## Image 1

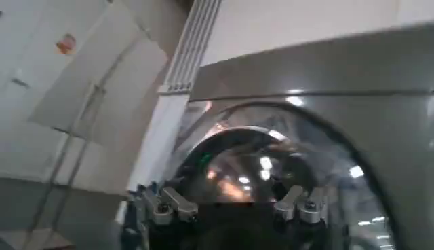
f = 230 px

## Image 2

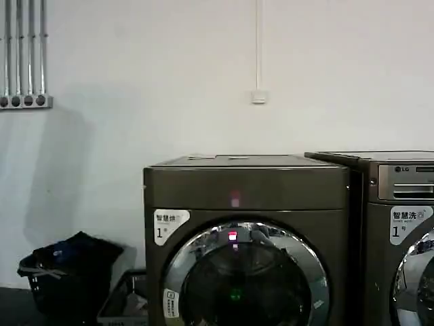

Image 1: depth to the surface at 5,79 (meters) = 2.146
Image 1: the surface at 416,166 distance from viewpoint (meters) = 0.315
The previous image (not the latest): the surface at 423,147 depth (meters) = 0.320
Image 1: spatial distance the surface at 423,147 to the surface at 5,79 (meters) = 3.029
